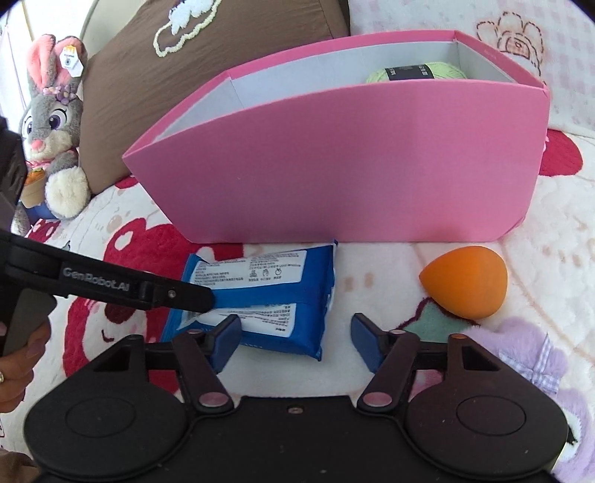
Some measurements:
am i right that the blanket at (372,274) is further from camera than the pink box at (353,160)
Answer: yes
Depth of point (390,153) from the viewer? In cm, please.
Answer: 12.7 cm
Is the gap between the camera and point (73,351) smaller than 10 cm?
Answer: no
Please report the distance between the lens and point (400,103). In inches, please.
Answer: 4.1 in
